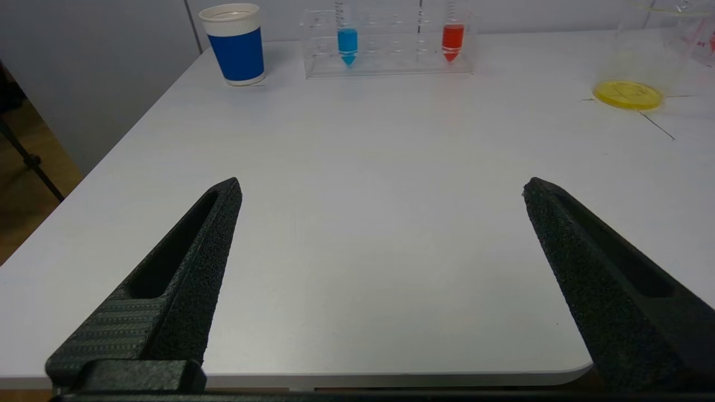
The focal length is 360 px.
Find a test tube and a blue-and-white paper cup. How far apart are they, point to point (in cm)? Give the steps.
Test tube: pixel (346, 32), depth: about 50.2 cm
Blue-and-white paper cup: pixel (232, 24), depth: about 46.0 cm
Offset across the image: about 14.6 cm
Depth offset = 50.2 - 46.0 = 4.2 cm
Distance = sqrt(offset across the image^2 + depth offset^2) = sqrt(14.6^2 + 4.2^2) = 15.2 cm
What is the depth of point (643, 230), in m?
0.282
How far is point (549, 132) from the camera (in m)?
0.397
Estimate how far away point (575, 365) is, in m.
0.206
